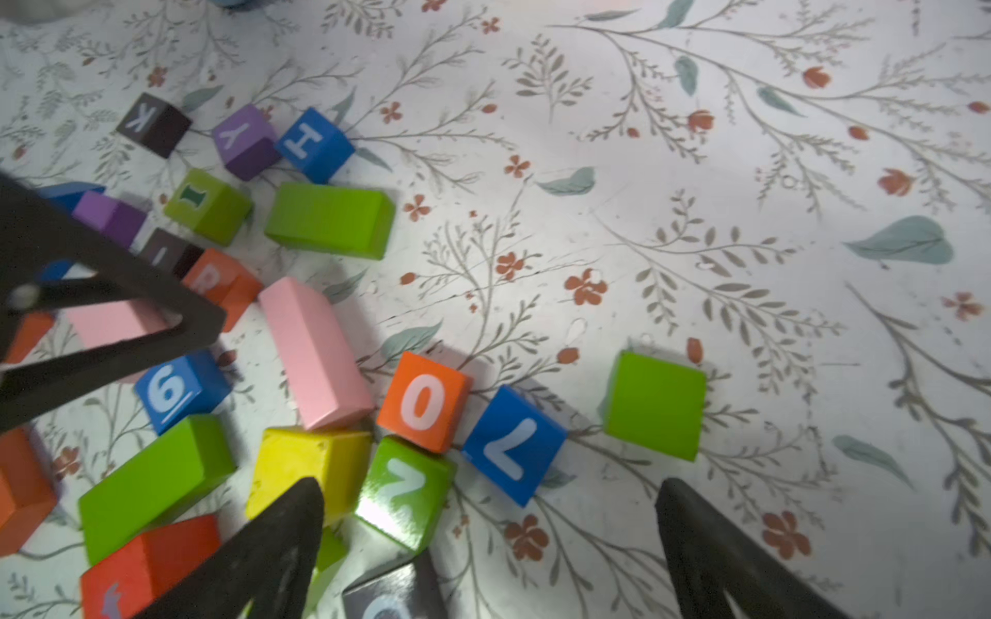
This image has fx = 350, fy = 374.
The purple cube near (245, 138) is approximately 0.032 m in width.
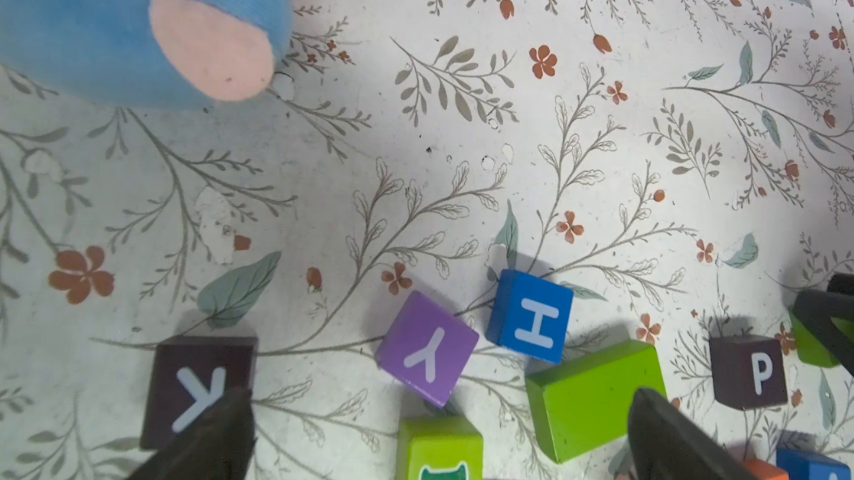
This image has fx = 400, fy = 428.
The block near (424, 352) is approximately 0.032 m in width.
